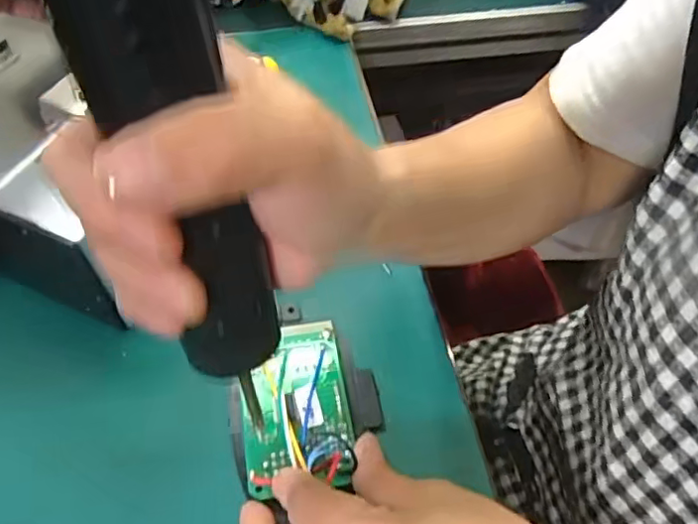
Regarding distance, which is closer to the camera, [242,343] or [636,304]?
[242,343]

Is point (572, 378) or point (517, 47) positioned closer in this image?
point (572, 378)

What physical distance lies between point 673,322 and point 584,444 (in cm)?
10.0

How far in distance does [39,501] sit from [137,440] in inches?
1.81

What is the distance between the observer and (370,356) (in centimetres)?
28.8

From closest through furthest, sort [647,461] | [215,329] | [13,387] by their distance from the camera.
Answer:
[215,329] < [647,461] < [13,387]

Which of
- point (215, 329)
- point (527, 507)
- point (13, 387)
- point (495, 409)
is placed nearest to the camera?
point (215, 329)

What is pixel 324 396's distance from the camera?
270 millimetres

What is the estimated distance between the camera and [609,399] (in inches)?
10.76

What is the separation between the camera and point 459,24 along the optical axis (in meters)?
0.483

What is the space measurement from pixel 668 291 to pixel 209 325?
18.1 cm

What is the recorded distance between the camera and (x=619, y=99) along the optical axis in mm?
256

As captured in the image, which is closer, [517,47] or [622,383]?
[622,383]

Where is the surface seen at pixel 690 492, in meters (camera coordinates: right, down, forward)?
(0.135, 0.091, 0.230)

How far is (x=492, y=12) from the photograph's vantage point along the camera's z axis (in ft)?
1.600

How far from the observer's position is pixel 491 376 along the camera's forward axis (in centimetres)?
47.3

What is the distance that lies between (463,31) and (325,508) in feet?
1.381

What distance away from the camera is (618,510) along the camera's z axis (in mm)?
264

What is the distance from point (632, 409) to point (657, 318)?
4.3 centimetres

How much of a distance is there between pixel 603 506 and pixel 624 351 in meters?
0.073

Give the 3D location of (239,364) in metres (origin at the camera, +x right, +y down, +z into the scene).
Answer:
(-0.038, 0.035, 0.194)

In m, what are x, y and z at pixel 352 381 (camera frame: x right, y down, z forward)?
(0.002, 0.059, 0.280)

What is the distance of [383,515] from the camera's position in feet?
0.617
